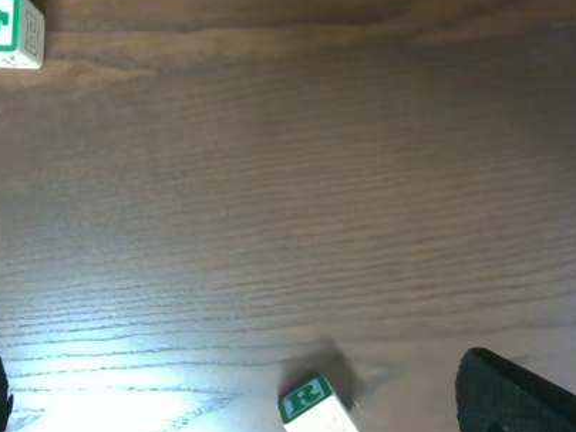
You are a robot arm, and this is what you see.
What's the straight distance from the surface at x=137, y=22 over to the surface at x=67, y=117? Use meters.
Looks like 0.06 m.
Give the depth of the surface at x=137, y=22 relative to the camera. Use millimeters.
Roughly 239 mm.
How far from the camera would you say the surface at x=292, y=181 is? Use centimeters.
About 26 cm.
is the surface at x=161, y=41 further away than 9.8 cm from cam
yes
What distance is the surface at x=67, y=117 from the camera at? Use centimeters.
It's roughly 24 cm from the lens.
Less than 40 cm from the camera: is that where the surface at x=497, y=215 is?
yes
